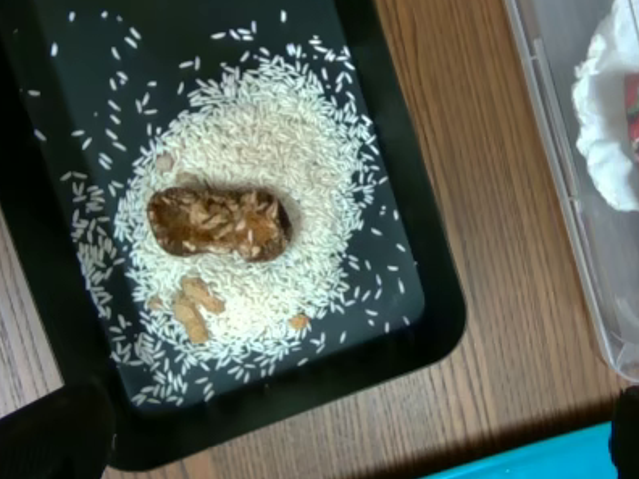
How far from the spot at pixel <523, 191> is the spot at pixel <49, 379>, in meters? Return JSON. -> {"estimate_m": 0.276}
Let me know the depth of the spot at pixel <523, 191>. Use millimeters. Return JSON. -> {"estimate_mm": 298}
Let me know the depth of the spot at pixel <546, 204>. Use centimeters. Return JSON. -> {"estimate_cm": 30.0}
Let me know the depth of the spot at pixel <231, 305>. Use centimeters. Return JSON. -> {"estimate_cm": 28.2}
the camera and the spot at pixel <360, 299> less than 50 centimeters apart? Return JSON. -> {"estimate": true}
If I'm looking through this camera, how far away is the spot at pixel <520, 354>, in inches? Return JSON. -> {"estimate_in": 11.9}
